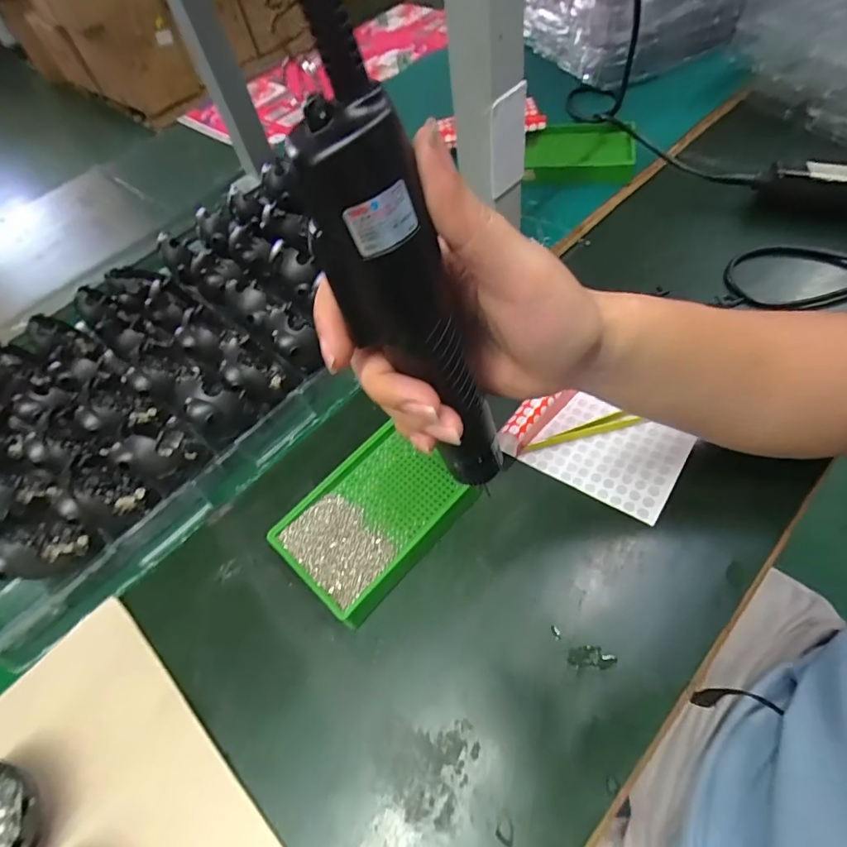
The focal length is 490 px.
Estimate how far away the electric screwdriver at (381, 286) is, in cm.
21.1
